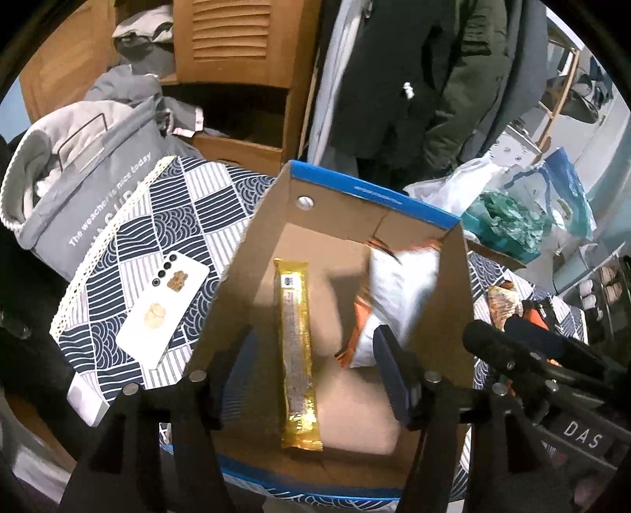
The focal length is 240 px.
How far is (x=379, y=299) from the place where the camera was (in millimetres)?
197

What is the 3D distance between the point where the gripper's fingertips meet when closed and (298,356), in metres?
0.112

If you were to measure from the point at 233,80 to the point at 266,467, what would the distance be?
75.7cm

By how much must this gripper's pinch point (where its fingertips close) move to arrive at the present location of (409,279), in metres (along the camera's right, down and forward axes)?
(0.081, -0.023, 0.062)

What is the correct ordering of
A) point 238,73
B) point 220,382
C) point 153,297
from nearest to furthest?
point 220,382 < point 153,297 < point 238,73

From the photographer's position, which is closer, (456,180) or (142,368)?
(142,368)

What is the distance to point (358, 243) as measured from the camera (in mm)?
345

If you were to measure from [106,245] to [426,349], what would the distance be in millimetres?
471

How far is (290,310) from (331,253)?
0.115 m

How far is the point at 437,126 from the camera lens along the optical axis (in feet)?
1.291

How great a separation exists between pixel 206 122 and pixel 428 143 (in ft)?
2.387

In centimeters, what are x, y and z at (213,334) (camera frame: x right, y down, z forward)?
(-7.7, 5.3, 16.9)

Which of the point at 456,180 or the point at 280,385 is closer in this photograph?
the point at 280,385

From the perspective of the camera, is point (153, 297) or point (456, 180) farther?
point (456, 180)

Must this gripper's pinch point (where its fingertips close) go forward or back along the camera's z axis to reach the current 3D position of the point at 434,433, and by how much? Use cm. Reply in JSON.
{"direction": "back", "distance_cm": 8.1}

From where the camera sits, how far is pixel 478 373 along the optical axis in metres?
0.262

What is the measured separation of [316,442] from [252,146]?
74.6 cm

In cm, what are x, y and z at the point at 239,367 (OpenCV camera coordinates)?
(-3.0, 4.1, 8.8)

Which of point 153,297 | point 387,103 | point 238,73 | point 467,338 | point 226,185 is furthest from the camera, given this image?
point 238,73

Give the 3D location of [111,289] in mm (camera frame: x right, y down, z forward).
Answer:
(-283, 32, 248)

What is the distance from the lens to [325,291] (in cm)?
30.3

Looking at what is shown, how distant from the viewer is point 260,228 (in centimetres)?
23.2

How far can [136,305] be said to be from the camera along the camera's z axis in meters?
0.249

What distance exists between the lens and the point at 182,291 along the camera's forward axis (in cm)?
27.6

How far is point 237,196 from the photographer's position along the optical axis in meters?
0.357

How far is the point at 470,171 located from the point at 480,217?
10.7 cm

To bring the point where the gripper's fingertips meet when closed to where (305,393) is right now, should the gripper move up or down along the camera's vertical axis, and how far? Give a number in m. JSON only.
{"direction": "down", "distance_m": 0.088}
